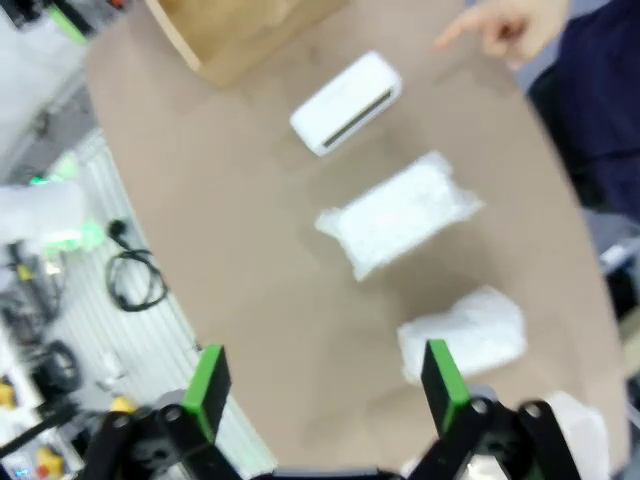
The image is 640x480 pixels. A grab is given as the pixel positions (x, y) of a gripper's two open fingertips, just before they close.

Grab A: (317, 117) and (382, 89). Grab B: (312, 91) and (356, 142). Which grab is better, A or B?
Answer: B

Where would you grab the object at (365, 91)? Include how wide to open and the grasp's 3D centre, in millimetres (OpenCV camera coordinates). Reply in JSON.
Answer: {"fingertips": [[332, 75], [368, 132]], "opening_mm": 86, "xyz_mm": [36, -174, 416]}

